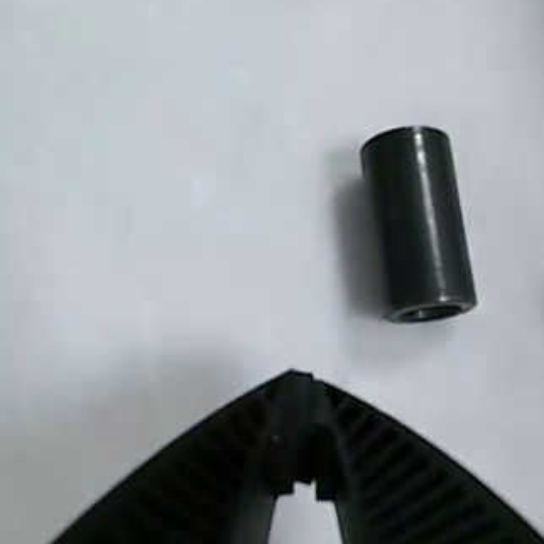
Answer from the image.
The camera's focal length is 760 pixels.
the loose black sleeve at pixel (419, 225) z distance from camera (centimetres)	15
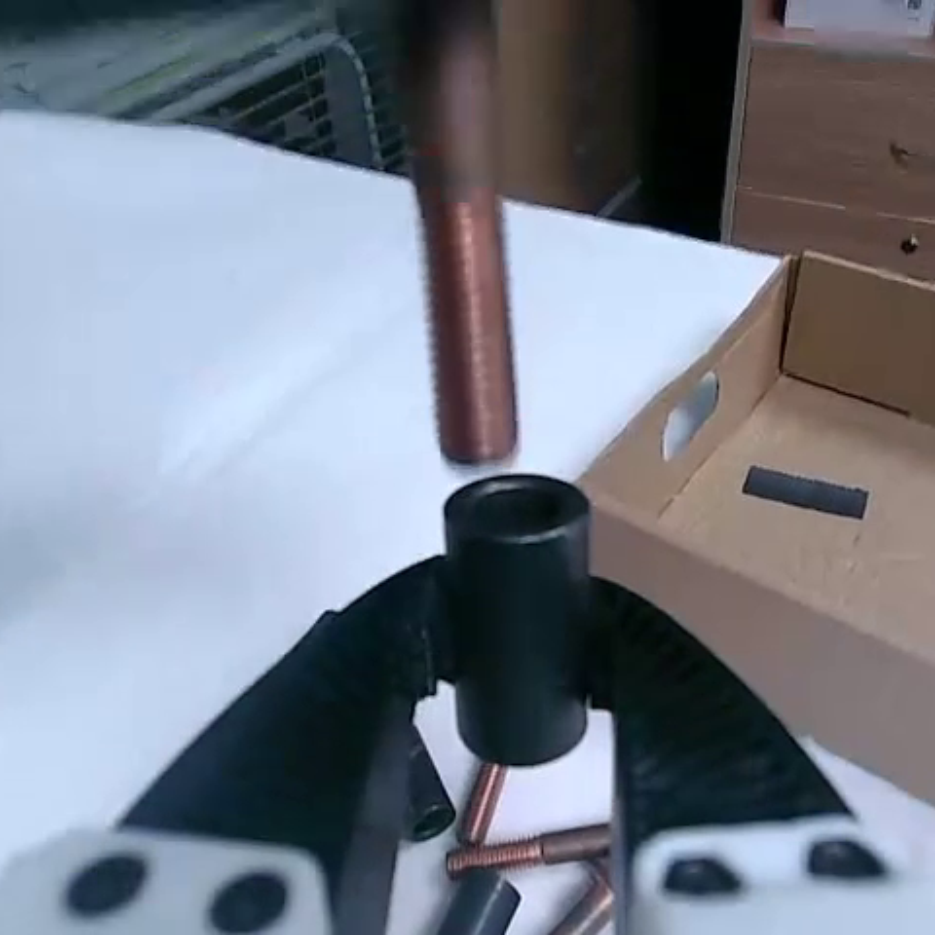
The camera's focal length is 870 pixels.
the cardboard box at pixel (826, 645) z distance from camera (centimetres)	26
